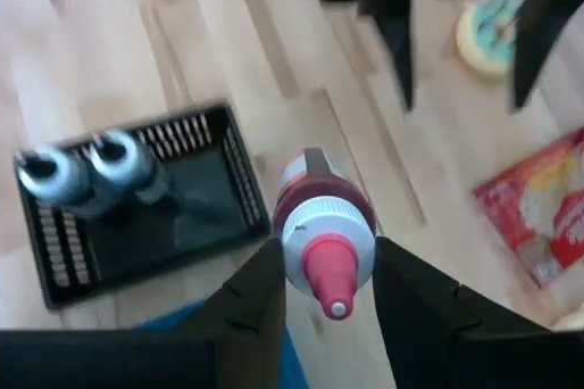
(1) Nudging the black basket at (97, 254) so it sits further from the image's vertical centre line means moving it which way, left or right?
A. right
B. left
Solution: B
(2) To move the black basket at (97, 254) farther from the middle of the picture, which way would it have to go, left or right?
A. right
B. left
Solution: B
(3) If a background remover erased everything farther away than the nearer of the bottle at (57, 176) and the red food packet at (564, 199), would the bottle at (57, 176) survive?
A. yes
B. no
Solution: A
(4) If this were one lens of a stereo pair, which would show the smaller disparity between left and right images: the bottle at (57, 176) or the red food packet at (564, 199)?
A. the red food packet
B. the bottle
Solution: A
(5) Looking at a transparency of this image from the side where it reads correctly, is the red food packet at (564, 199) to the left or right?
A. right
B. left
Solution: A
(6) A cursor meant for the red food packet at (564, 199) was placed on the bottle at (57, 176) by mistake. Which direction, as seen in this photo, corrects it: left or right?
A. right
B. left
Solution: A
